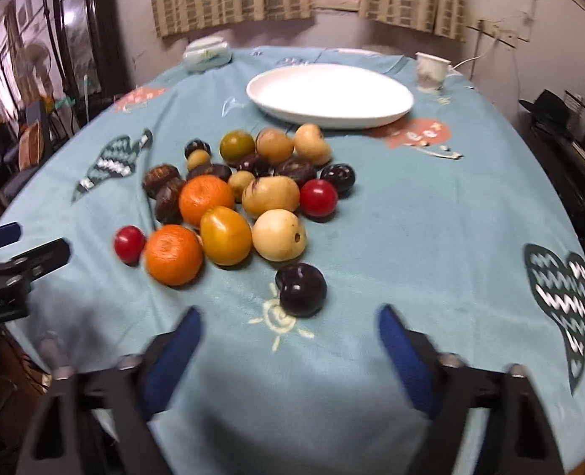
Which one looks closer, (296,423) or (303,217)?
(296,423)

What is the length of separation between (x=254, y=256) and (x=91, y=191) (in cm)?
25.8

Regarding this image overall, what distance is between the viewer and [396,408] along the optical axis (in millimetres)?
118

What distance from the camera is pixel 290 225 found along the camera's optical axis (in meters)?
0.172

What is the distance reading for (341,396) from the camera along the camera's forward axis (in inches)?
5.00

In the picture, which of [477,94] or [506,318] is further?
[477,94]

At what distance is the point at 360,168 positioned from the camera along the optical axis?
10.00 inches

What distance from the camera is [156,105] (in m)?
0.418

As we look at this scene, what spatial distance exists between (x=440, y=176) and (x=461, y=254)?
0.102 m

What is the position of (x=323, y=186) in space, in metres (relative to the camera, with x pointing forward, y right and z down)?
(0.203, 0.025, -0.041)

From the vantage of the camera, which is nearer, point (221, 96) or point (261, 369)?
point (261, 369)

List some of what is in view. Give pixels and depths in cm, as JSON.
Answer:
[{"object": "empty white oval dish", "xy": [328, 95], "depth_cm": 37.6}, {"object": "paper cup", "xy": [431, 70], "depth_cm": 37.4}, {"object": "dark plum", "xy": [300, 288], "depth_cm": 15.3}]

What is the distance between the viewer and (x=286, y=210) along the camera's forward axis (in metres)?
0.180

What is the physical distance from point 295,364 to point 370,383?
4.6 centimetres

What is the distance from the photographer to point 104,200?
24.9 cm

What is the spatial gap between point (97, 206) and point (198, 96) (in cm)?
29.8

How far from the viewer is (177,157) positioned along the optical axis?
290mm

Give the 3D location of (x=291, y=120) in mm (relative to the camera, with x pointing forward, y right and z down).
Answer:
(294, -1, -144)
